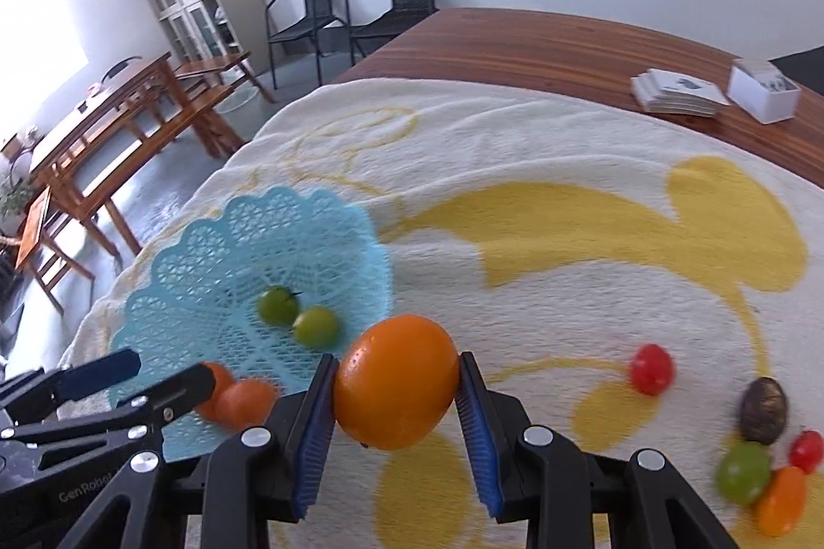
Operator: Suppose the arm on whichever side of the frame is closer handles the small red tomato at pixel [651, 367]. Is that the left-side arm?
(1) yes (2) no
Robot: 2
Operator: Seen from in front of a backlit sign showing this photo, does the small red tomato at pixel [651, 367] appear to the right or left of the small orange fruit at pixel [399, 376]?
(1) right (2) left
Robot: 1
